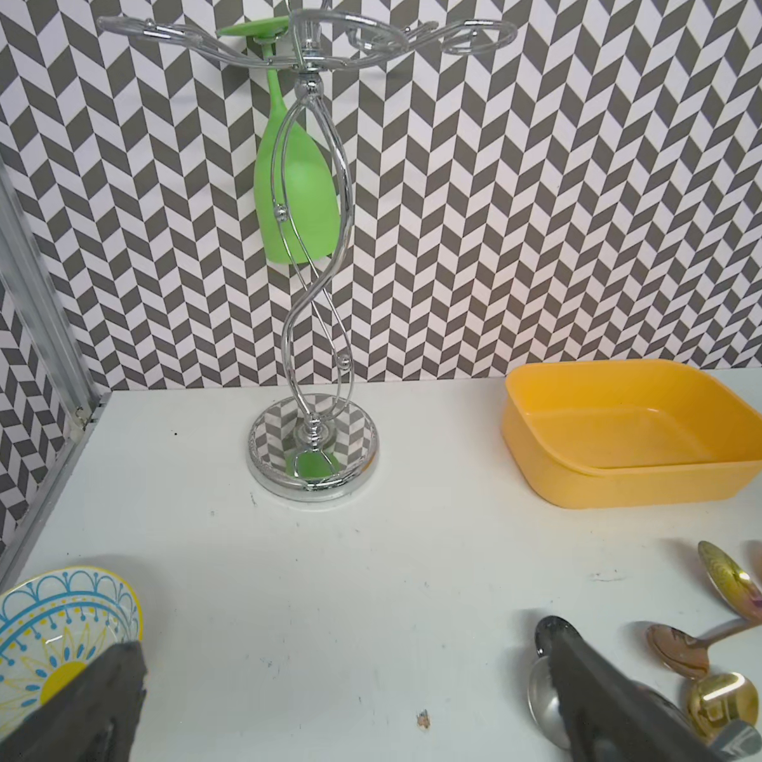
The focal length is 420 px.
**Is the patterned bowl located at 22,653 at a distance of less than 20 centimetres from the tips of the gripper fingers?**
no

